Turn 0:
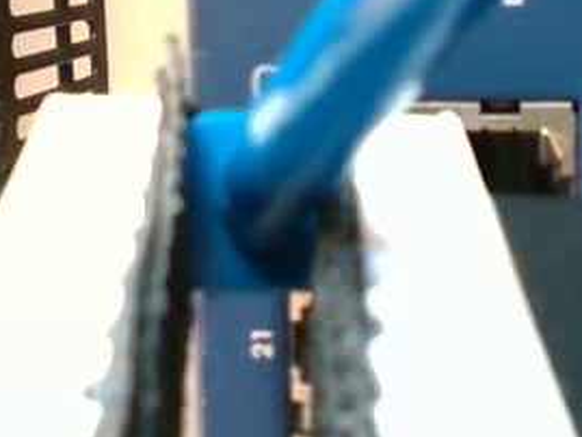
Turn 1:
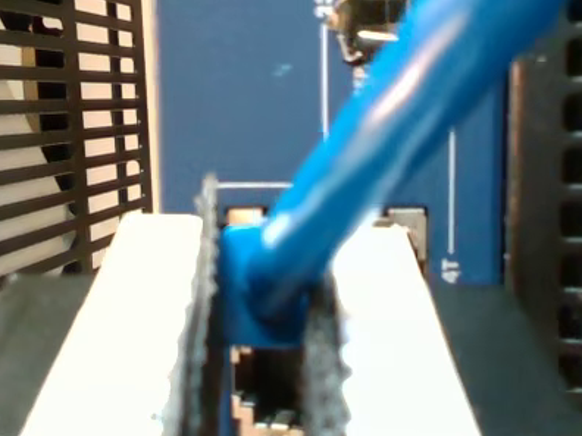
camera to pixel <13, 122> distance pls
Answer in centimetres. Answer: Pixel <13, 122> sits about 38cm away.
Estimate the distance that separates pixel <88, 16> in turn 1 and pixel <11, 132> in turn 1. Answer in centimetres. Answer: They're about 11cm apart.
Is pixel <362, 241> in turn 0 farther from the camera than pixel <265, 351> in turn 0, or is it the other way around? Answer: My answer is pixel <265, 351> in turn 0.
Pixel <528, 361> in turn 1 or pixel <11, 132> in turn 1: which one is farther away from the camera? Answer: Pixel <11, 132> in turn 1 is deeper.
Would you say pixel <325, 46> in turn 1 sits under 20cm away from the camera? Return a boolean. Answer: True
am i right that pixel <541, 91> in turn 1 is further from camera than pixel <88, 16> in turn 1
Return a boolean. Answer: False
